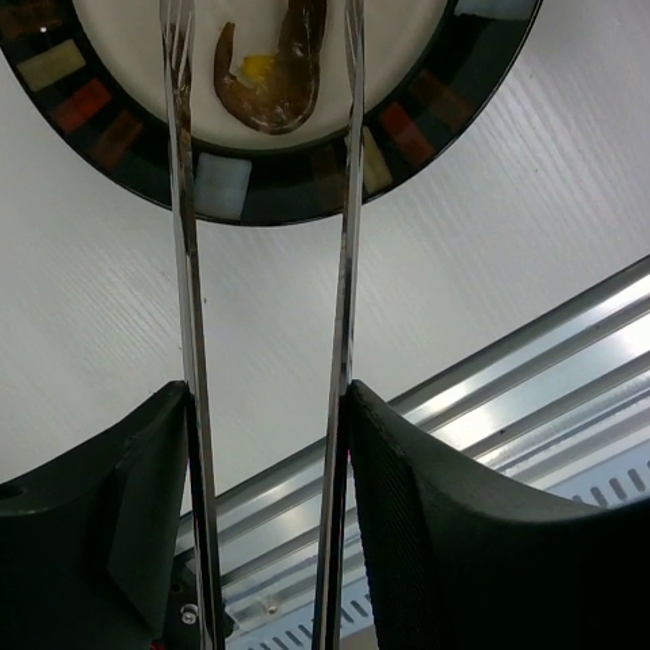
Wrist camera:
Is the plate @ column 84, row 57 left or right of the robot hand?
Left.
With 40 centimetres more along my pointing direction, would I still be short of the plate? True or false?
False.
